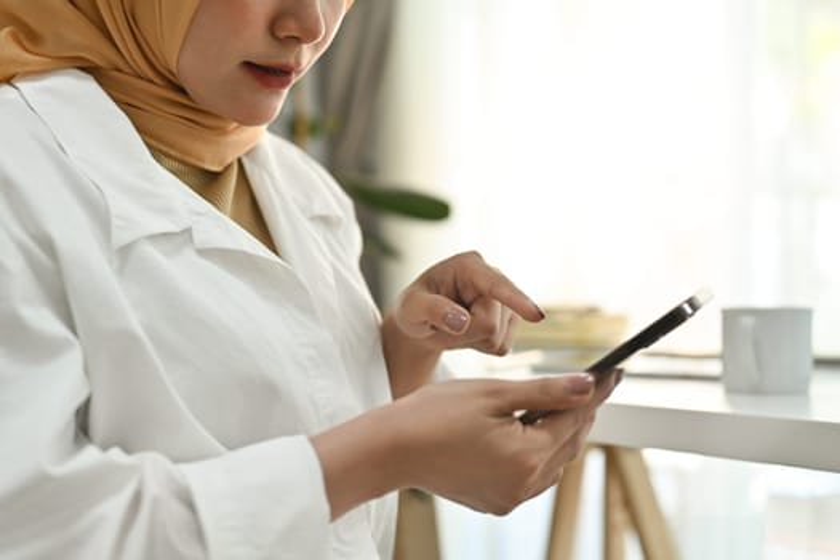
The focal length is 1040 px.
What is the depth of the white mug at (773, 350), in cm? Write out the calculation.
Endpoints: (722, 350), (812, 350)
Actual span ≈ 9.6 cm
Span in pixels = 812 − 722 = 90 px
Distance = focal length × actual span / span in pixels = 1040 × 9.6 / 90 = 110.9 cm
